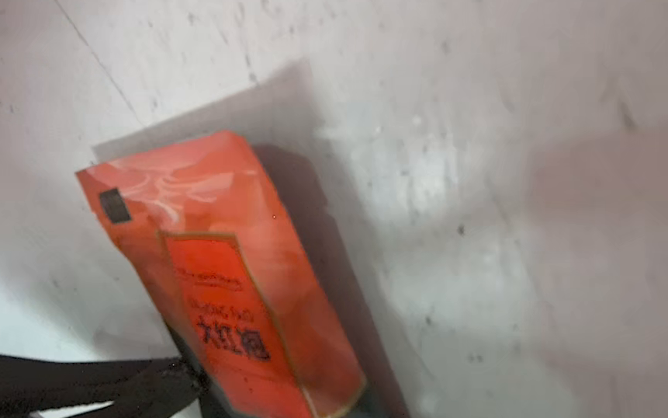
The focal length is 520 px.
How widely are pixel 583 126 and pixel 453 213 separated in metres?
0.024

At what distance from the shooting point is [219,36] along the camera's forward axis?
0.092 metres

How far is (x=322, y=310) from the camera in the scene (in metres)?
0.102

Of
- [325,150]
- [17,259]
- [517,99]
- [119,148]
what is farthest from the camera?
[17,259]

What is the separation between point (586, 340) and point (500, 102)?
35 millimetres

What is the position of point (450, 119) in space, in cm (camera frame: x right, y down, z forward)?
(1.6, -1.2, 7.3)

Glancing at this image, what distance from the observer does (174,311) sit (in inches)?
5.39

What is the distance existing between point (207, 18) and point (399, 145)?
0.136ft

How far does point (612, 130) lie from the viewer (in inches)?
2.43

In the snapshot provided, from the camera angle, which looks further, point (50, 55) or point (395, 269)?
point (50, 55)

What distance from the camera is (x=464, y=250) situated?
3.27 inches

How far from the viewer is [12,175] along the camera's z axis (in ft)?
0.599

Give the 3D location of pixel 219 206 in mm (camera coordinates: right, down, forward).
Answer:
(-23, -1, 102)

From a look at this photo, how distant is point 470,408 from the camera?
9.8cm

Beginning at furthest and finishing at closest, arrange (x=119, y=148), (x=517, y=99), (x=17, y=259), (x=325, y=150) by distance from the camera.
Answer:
(x=17, y=259) > (x=119, y=148) > (x=325, y=150) > (x=517, y=99)

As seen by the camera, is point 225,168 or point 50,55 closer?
point 225,168

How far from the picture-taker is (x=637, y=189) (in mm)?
63

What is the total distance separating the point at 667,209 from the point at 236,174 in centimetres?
6.7

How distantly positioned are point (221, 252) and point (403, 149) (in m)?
0.047

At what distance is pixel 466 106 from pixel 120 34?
0.078 meters

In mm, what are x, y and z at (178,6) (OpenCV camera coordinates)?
(-29, -35, 94)

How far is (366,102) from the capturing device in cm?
8.0

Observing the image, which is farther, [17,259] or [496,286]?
[17,259]
